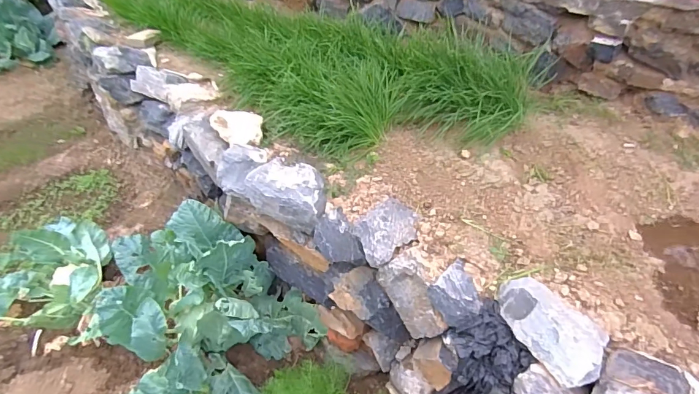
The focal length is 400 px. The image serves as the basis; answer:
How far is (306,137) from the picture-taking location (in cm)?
131.1

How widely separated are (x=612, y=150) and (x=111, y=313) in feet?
4.956

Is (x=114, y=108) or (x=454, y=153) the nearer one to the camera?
(x=454, y=153)

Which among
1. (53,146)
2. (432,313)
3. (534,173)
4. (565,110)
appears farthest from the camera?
(53,146)

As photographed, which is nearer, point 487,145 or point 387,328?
point 387,328

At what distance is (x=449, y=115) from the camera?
1288 millimetres

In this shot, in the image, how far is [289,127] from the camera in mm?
1372

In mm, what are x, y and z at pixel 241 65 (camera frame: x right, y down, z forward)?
(-414, -503, 1557)

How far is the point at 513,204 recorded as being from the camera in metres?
1.120

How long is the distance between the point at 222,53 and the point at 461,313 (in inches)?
58.90

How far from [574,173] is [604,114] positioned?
0.905ft

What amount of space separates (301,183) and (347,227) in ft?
0.607

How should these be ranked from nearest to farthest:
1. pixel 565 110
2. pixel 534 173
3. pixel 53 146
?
pixel 534 173
pixel 565 110
pixel 53 146

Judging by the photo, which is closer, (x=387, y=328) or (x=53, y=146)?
(x=387, y=328)

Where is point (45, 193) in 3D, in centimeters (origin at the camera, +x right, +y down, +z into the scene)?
(-154.3, -1.7, 205.7)

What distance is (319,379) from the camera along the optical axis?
1173 mm

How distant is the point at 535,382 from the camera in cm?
76.4

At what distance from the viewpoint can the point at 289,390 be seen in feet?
3.736

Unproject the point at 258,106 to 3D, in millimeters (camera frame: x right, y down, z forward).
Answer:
(-333, -331, 1481)

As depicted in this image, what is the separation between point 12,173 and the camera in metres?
2.281

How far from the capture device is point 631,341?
30.56 inches

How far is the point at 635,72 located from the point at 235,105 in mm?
1335

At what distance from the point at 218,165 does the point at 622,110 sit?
1.312 metres
